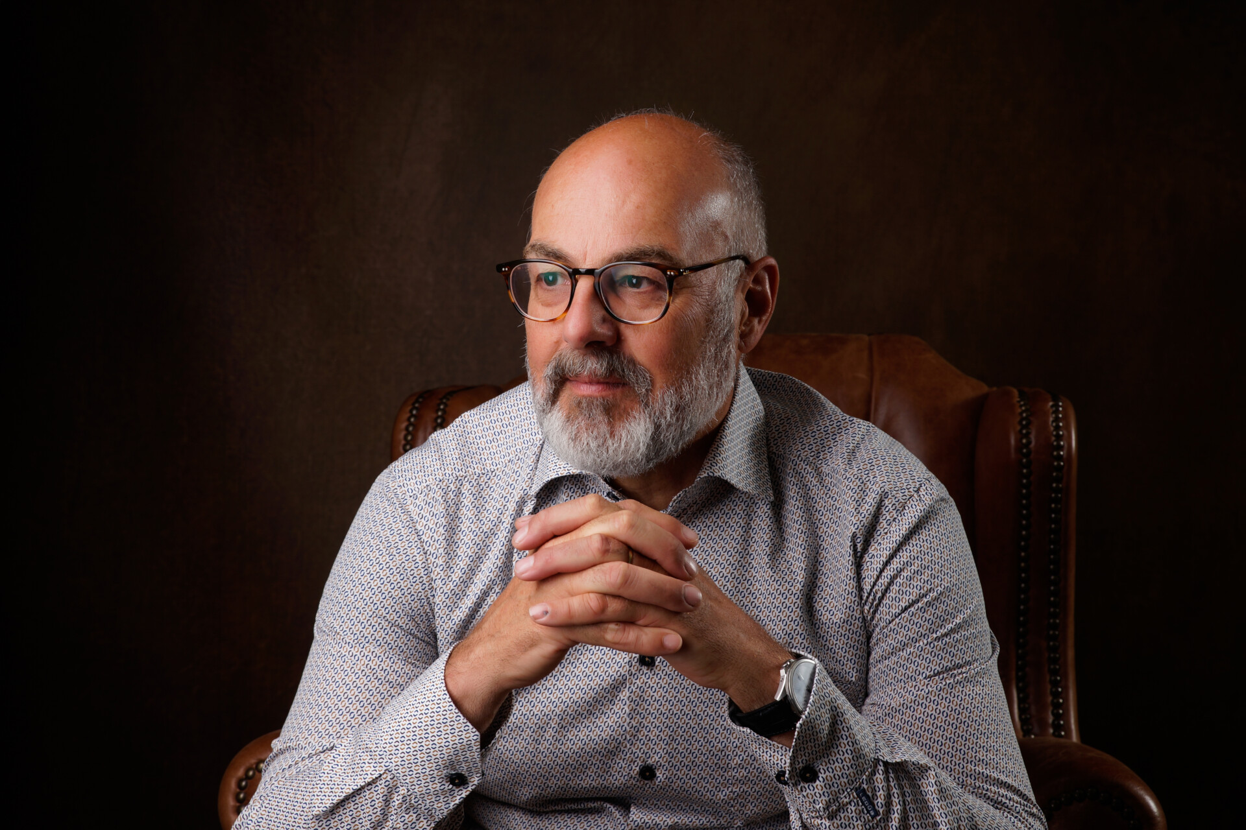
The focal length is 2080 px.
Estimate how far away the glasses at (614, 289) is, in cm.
148.6
